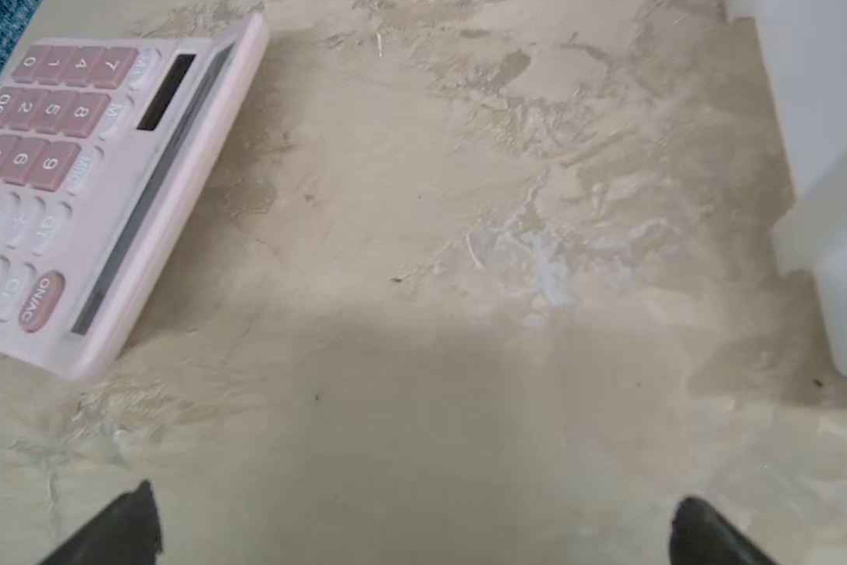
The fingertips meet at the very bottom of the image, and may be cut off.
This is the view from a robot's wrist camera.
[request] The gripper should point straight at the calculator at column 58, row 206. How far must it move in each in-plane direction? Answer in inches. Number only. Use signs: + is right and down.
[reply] (-4.6, -0.6)
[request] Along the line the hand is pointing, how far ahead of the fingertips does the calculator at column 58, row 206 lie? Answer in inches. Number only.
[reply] 4.0
